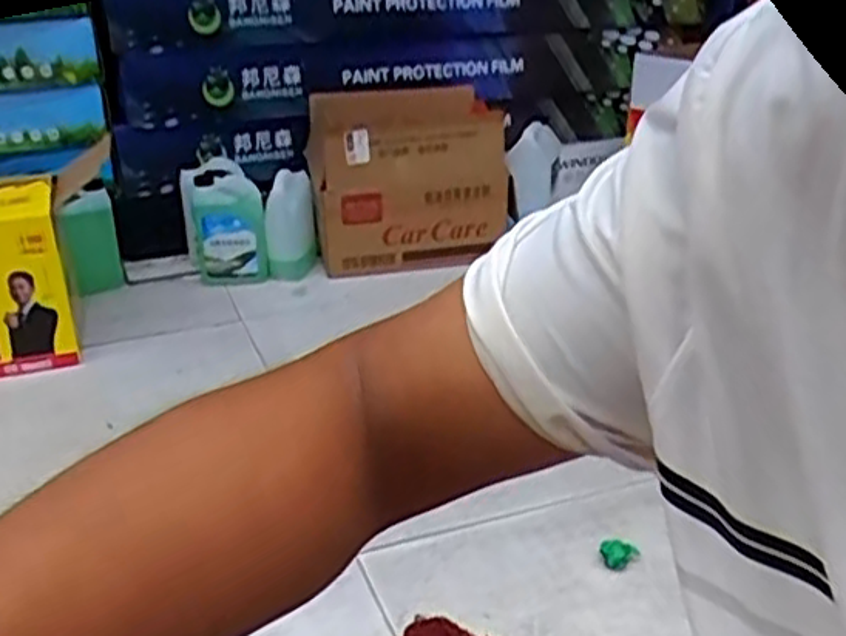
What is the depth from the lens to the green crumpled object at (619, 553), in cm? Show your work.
Opposite edges: (599, 553), (640, 553)
Physical span across the view ≈ 5.1 cm
Span in pixels = 640 - 599 = 41 px
Focal length ≈ 900 px
Distance = focal length · physical span / span in pixels = 900 · 5.1 / 41 = 112.0 cm
